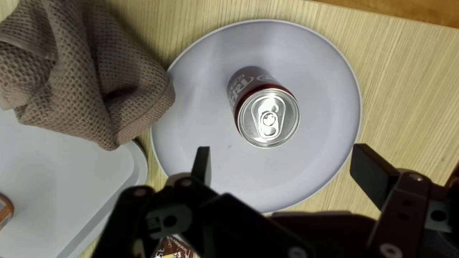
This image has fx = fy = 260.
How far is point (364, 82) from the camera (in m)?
0.328
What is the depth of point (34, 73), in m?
0.237
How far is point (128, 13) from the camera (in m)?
0.273
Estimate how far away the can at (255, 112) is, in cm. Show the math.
Physical size ~ 5.3 cm
Opposite edges: (238, 131), (281, 84)
Apparent size = sqrt((281 - 238)**2 + (131 - 84)**2) = 64 px
Depth = focal length * physical size / apparent size = 260 * 5.3 / 64 = 21.5 cm
